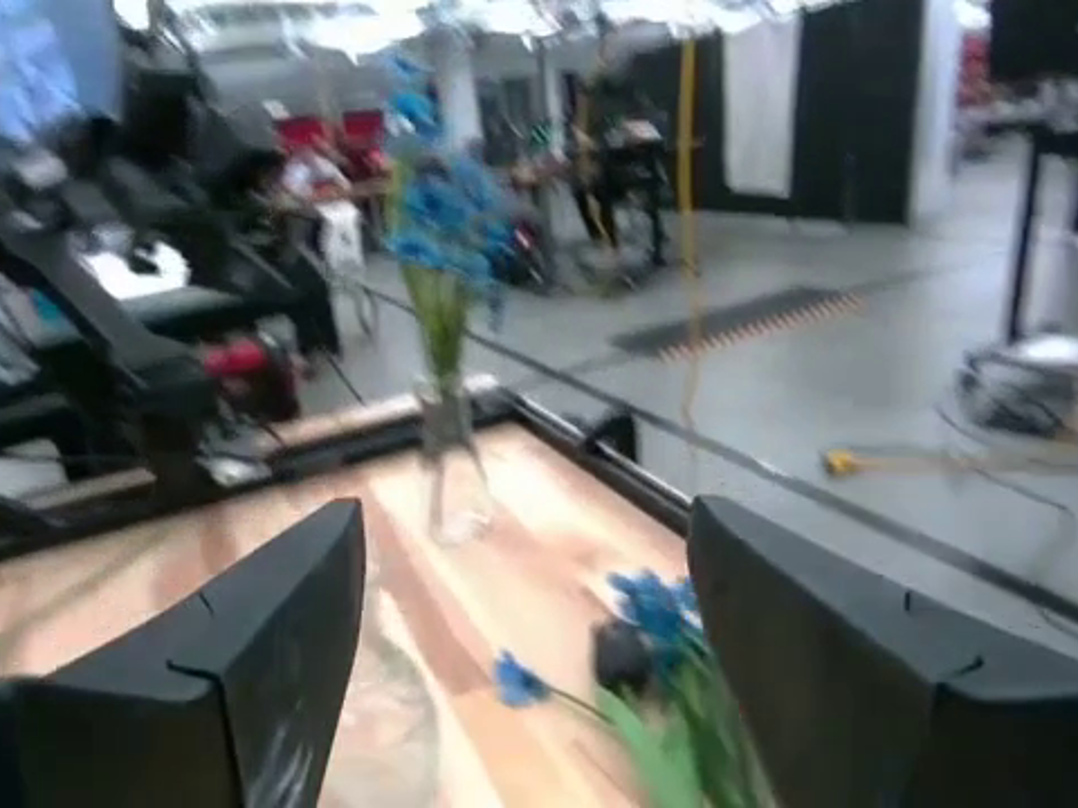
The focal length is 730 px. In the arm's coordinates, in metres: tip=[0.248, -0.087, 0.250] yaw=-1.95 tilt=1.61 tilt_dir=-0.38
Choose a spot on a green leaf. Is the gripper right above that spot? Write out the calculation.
Green leaf: pixel (638, 737)
Where the gripper would land: below the picture
Offset right in the picture ≈ 0.051 m
Offset up in the picture ≈ 0.208 m
Picture right, in the arm's axes = (cos(yaw), sin(yaw)) = (cos(-1.95), sin(-1.95)) = (-0.370, -0.929)
Picture up, in the arm's axes = (-sin(yaw), cos(yaw)) = (0.929, -0.370)
Move = offset right × picture right + offset up × picture up = 0.051 × (-0.370, -0.929) + 0.208 × (0.929, -0.370) = (0.174, -0.124) m
Target = tip + move = (0.248, -0.087) + (0.174, -0.124) = (0.422, -0.211) m
Length of the move = √(0.174² + (-0.124)²) = 0.214 m
Lined up (within 0.02 m)? 0.214 ≥ 0.02, so no
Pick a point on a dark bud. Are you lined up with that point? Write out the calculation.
Dark bud: pixel (618, 643)
Where the gripper would land: below the picture
Offset right in the picture ≈ 0.053 m
Offset up in the picture ≈ 0.270 m
Picture right, in the arm's axes = (cos(yaw), sin(yaw)) = (cos(-1.95), sin(-1.95)) = (-0.370, -0.929)
Picture up, in the arm's axes = (-sin(yaw), cos(yaw)) = (0.929, -0.370)
Move = offset right × picture right + offset up × picture up = 0.053 × (-0.370, -0.929) + 0.270 × (0.929, -0.370) = (0.231, -0.149) m
Target = tip + move = (0.248, -0.087) + (0.231, -0.149) = (0.479, -0.236) m
Length of the move = √(0.231² + (-0.149)²) = 0.275 m
Lined up (within 0.02 m)? 0.275 ≥ 0.02, so no
